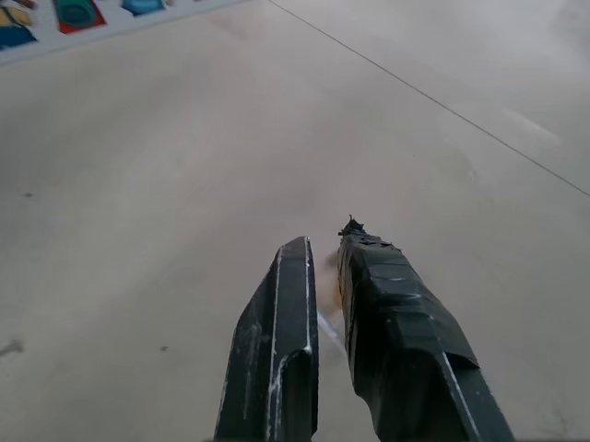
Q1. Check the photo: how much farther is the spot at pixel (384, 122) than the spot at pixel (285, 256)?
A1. about 4.1 inches

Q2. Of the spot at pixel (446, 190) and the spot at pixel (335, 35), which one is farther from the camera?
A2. the spot at pixel (335, 35)

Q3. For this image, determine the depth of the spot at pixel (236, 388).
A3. about 2.2 inches

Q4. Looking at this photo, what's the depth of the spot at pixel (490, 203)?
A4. about 6.5 inches

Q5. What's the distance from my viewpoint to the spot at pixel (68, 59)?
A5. about 7.4 inches

